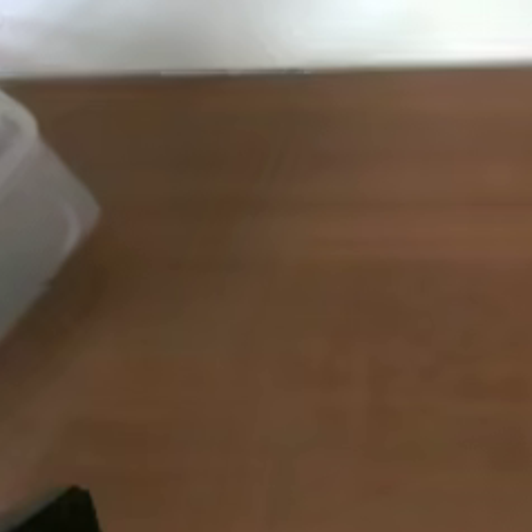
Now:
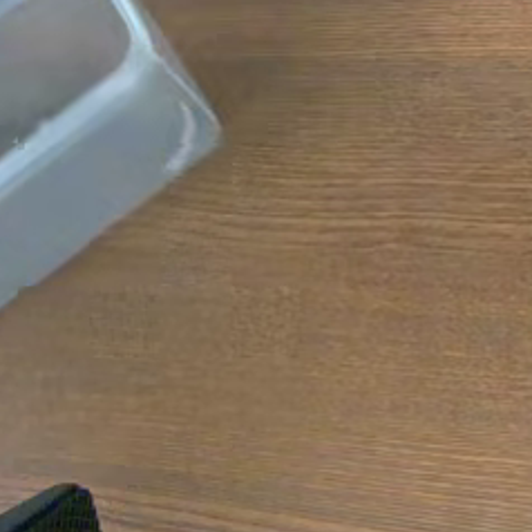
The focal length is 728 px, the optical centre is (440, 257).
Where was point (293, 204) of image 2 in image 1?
[272, 382]
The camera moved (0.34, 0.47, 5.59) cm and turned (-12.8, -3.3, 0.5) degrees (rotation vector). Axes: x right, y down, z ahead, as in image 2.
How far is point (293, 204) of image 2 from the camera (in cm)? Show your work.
Same point in image 1: (272, 382)
Lens distortion: small
Without the rotation = (272, 382) rotated by (12.8, 3.3, -0.5) degrees = (318, 219)
Parallax in x = 318 - 293 = 25 px
Pixels from centre = 318 - 440 = -122 px
Depth = (focal length * move right - pixels from centre * move ahead) / parallax = (728 * 0.34 - (-122) * 5.59) / 25 = (247.52 - (-681.98)) / 25 = 929.5 / 25 = 37.2 cm
